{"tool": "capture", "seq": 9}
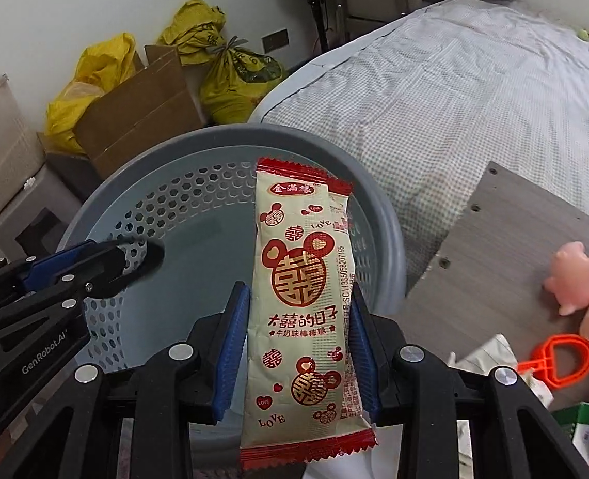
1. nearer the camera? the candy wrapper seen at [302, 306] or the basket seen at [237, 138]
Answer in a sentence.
That's the candy wrapper.
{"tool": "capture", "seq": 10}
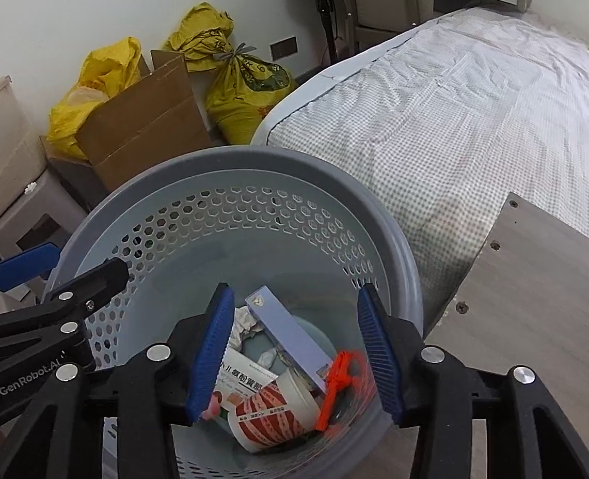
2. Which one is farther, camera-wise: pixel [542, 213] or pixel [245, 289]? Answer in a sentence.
That's pixel [245, 289].
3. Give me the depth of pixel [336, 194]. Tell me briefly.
225 millimetres, roughly.
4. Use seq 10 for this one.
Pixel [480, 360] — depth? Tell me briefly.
152 millimetres from the camera.
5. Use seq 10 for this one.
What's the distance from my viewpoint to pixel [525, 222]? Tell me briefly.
Approximately 198 millimetres.
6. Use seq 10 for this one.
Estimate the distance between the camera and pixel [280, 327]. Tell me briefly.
353 millimetres from the camera.
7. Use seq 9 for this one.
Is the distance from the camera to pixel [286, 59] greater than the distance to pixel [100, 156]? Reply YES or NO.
YES.
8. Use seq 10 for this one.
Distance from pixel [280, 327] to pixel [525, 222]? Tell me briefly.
roughly 273 millimetres
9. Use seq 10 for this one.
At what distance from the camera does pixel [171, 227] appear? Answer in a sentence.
It's 291 millimetres away.
